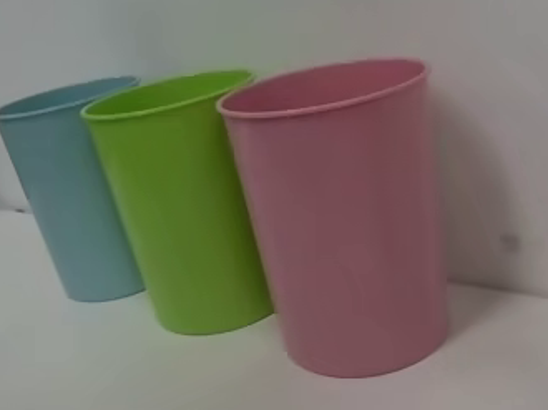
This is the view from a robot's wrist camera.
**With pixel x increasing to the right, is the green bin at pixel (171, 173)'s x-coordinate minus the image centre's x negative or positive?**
negative

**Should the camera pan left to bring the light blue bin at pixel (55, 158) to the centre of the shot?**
yes

